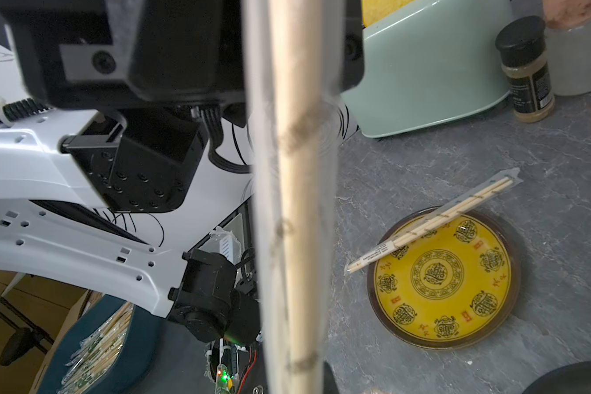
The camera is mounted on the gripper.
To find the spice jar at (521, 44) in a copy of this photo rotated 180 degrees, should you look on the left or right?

Left

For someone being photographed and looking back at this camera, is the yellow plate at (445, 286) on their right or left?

Left

